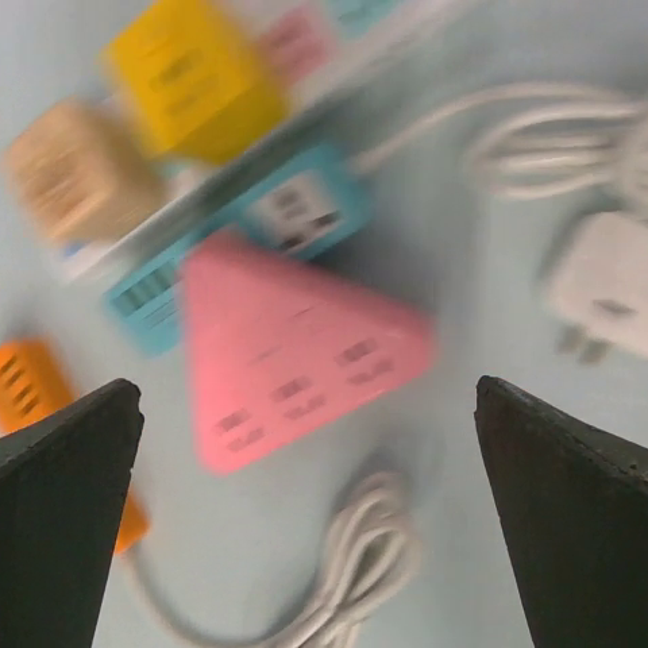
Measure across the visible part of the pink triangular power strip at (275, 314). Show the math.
True size ~ 11.2 cm
Opposite edges: (234, 235), (331, 421)
Size in the image = sqrt((331 - 234)**2 + (421 - 235)**2) = 210 px
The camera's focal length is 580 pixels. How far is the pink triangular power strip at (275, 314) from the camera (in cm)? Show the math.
Distance from the camera = focal length * true size / size in the image = 580 * 11.2 / 210 = 30.9 cm
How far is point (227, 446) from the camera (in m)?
0.332
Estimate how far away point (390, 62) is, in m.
0.318
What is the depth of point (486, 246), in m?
0.309
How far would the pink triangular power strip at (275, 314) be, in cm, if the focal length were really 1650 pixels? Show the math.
Distance from the camera = focal length * true size / size in the image = 1650 * 11.2 / 210 = 88.0 cm
